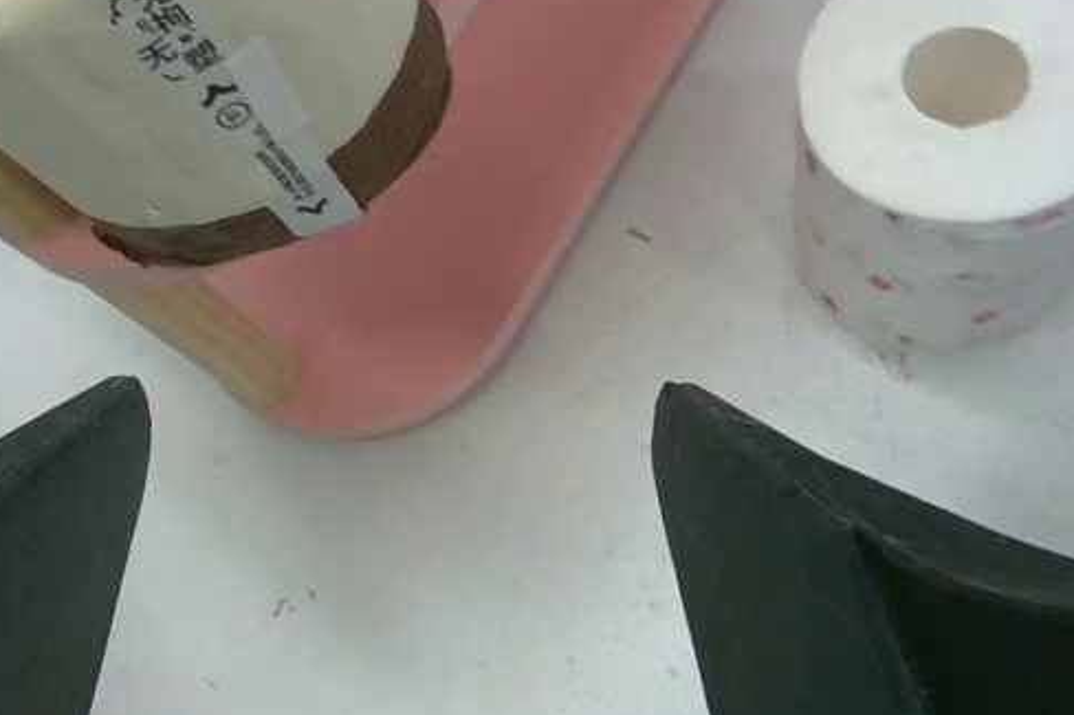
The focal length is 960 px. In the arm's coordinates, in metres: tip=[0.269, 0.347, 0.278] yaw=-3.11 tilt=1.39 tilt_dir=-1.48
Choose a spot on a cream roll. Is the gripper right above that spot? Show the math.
Cream roll: pixel (130, 1)
Spot straight below the gripper: (643, 649)
Error right in the image ≈ -0.047 m
Error up in the image ≈ 0.082 m
Image right, in the arm's axes = (cos(yaw), sin(yaw)) = (cos(-3.11), sin(-3.11)) = (-1.000, -0.032)
Image up, in the arm's axes = (-sin(yaw), cos(yaw)) = (0.032, -1.000)
Move = error right × image right + error up × image up = -0.047 × (-1.000, -0.032) + 0.082 × (0.032, -1.000) = (0.050, -0.080) m
Goal = tip + move = (0.269, 0.347) + (0.050, -0.080) = (0.319, 0.267) m
Length of the move = √(0.050² + (-0.080)²) = 0.094 m
Lined up (within 0.02 m)? 0.094 ≥ 0.02, so no
